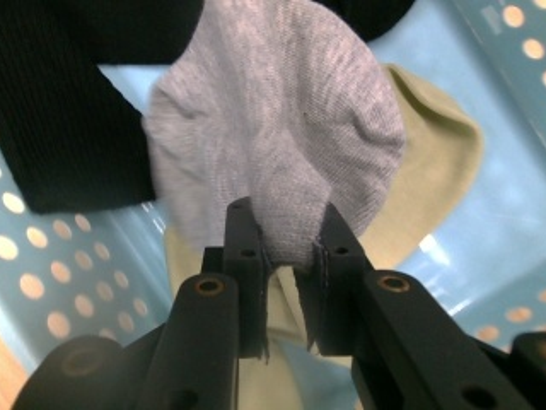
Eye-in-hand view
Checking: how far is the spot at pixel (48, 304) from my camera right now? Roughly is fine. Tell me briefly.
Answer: The spot at pixel (48, 304) sits 11cm from the camera.
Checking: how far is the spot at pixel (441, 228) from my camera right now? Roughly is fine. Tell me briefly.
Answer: The spot at pixel (441, 228) sits 18cm from the camera.
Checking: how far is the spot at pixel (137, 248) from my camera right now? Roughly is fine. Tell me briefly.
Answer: The spot at pixel (137, 248) sits 18cm from the camera.
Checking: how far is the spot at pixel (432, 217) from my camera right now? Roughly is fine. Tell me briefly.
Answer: The spot at pixel (432, 217) sits 17cm from the camera.
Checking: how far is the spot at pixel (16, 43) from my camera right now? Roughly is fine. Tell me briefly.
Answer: The spot at pixel (16, 43) sits 15cm from the camera.
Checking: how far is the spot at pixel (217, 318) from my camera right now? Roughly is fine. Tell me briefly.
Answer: The spot at pixel (217, 318) sits 6cm from the camera.
